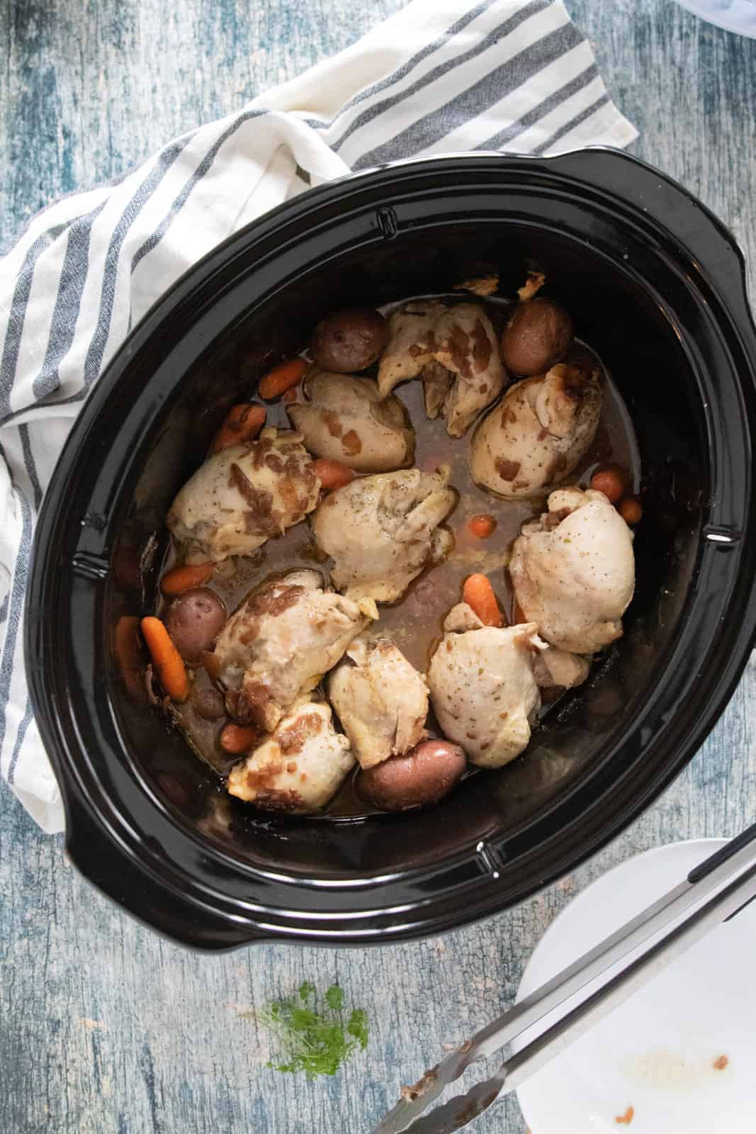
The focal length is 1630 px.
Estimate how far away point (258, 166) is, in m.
0.77
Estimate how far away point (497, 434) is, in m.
0.75
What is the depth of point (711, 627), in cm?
69.3
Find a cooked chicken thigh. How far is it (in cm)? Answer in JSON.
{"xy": [574, 570], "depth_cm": 73.4}
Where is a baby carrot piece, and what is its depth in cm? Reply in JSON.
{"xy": [166, 659], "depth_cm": 75.4}
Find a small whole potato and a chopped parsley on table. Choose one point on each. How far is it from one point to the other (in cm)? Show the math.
Small whole potato: pixel (413, 777), depth ≈ 73.5 cm
Chopped parsley on table: pixel (314, 1031), depth ≈ 80.4 cm
Difference in the image plane ≈ 14.2 cm
Depth difference = 80.4 - 73.5 = 6.9 cm
Distance = √(difference in the image plane² + depth difference²) = √(14.2² + 6.9²) = 15.8 cm
